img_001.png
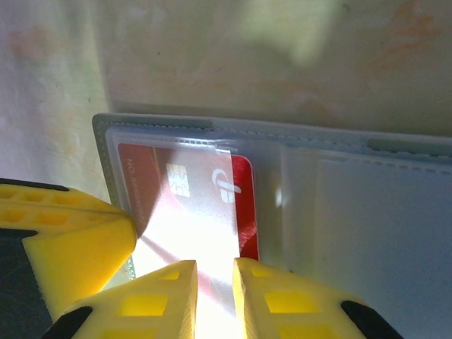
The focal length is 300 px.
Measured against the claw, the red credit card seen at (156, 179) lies left.
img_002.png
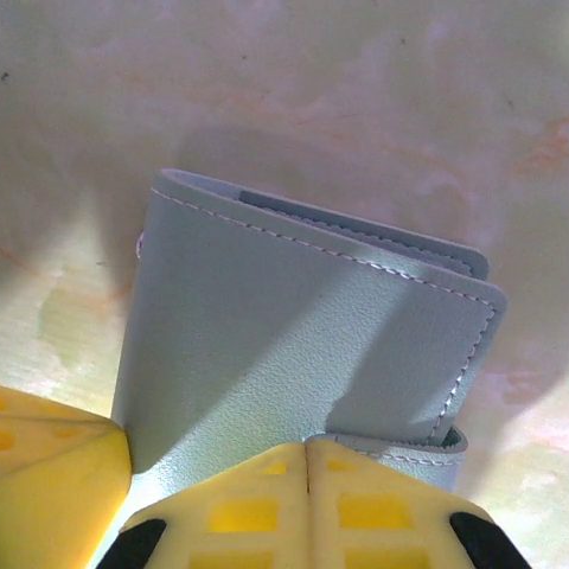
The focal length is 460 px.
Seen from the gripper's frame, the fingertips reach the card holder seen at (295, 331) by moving two millimetres to the left, twenty-six millimetres up and ten millimetres forward.
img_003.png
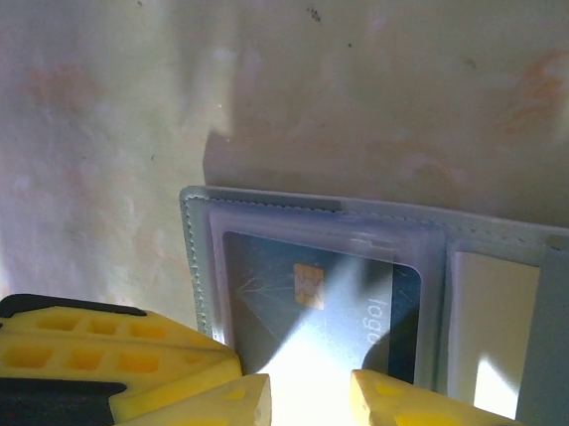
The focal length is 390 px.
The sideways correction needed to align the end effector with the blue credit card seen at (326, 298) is four millimetres to the right.
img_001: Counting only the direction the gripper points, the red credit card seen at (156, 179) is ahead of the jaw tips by twenty-two millimetres.
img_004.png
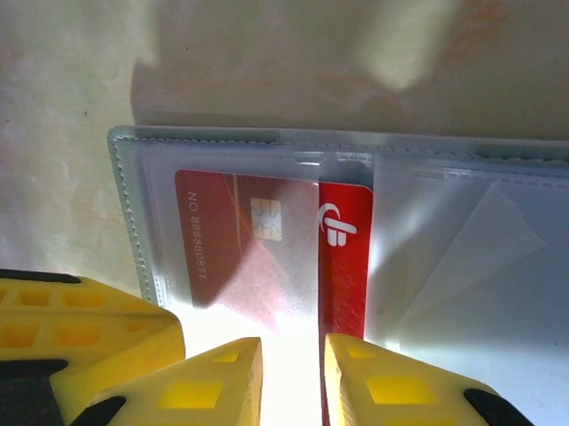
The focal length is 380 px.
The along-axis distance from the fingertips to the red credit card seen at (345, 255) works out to seven millimetres.
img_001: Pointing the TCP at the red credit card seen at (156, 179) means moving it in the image up.
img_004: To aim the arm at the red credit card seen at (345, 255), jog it twelve millimetres to the right and twenty-four millimetres up.
